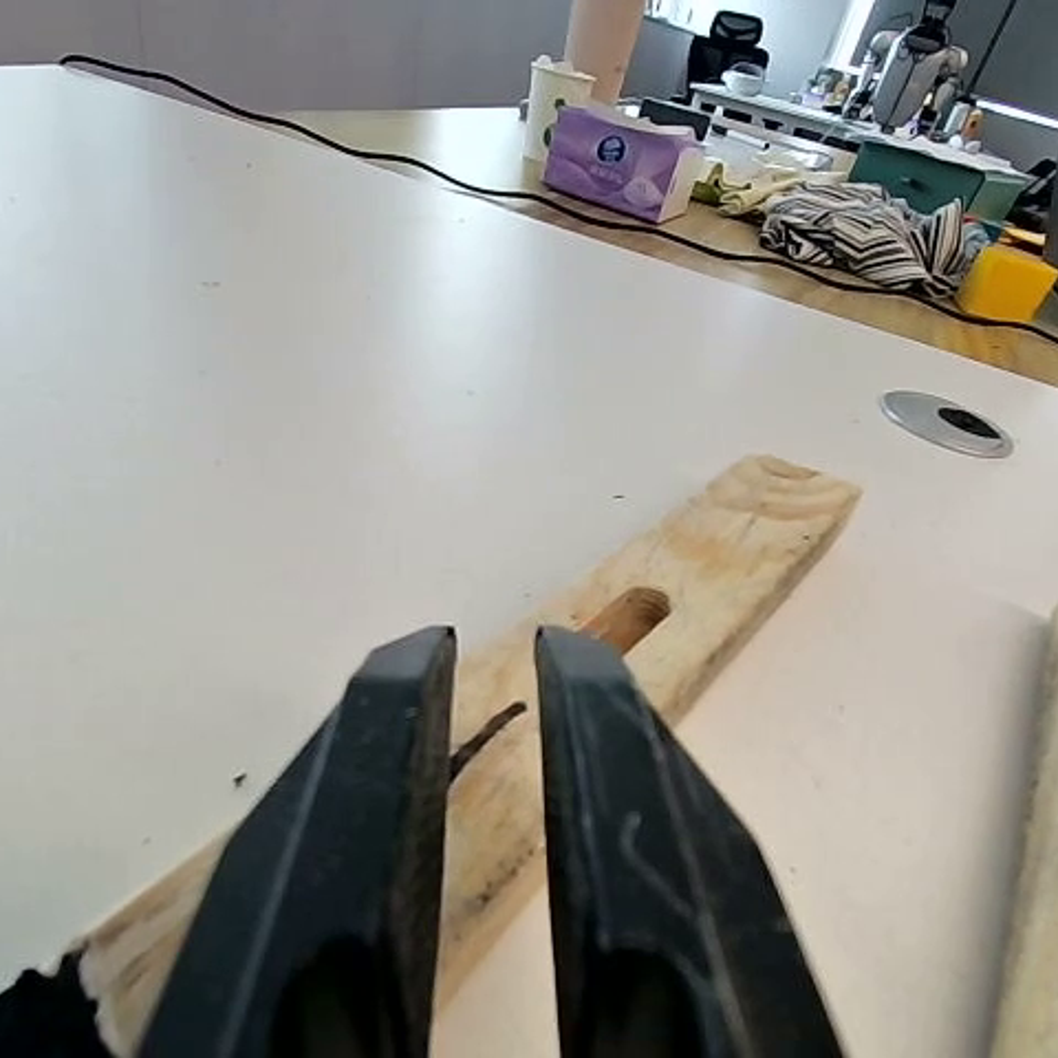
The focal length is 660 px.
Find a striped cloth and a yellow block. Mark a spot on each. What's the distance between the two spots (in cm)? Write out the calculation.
Striped cloth: at (858, 230), depth ≈ 57.2 cm
Yellow block: at (1010, 285), depth ≈ 54.2 cm
Offset across the image ≈ 12.3 cm
Depth offset = 57.2 - 54.2 = 3.0 cm
Distance = sqrt(offset across the image^2 + depth offset^2) = sqrt(12.3^2 + 3.0^2) = 12.7 cm
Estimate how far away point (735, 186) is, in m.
0.708
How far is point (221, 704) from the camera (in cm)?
13.6
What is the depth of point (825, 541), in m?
0.192
